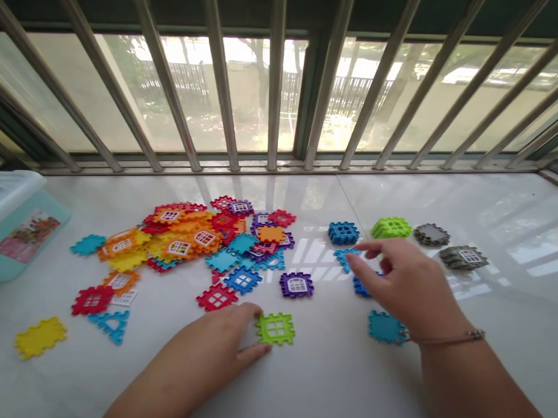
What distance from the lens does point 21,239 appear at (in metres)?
0.37

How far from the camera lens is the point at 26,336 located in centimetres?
28.9

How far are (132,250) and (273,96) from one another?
0.46 meters

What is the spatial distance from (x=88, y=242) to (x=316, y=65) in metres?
0.63

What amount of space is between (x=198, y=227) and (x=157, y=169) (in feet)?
0.99

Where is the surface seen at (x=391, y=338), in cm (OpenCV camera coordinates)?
(16.1, 24.6, 30.8)

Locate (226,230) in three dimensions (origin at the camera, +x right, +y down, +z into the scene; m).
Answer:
(-0.103, 0.057, 0.447)

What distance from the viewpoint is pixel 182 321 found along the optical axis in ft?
1.03

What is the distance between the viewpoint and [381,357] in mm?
282

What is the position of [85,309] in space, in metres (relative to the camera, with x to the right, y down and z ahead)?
(-0.291, 0.200, 0.320)

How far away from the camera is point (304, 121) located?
1.944 feet

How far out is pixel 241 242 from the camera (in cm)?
42.6

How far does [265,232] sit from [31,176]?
1.383 feet

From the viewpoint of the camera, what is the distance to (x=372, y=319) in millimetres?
328

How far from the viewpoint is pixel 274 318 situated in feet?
1.06

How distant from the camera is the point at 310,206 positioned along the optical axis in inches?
32.30
